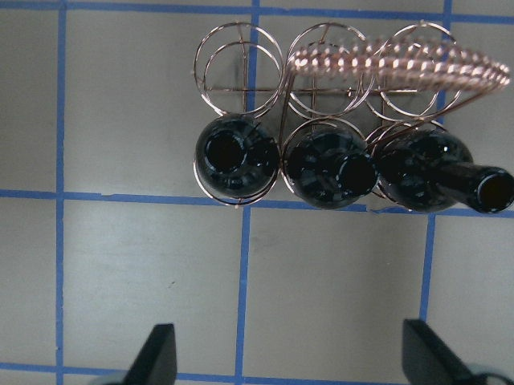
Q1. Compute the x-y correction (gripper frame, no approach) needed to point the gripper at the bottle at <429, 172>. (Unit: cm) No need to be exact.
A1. right by 12 cm, then up by 6 cm

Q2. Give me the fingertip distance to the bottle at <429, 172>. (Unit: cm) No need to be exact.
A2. 20 cm

